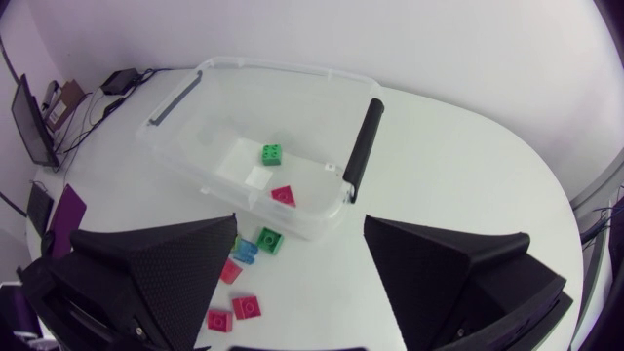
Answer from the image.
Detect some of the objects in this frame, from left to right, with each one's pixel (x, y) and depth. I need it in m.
red toy block: [219, 321]; 0.243 m
red toy block: [230, 271]; 0.282 m
blue toy block: [246, 251]; 0.289 m
red toy block: [247, 307]; 0.253 m
green toy block: [269, 241]; 0.312 m
green toy block: [271, 155]; 0.386 m
red toy block: [284, 194]; 0.337 m
clear plastic storage box: [289, 145]; 0.395 m

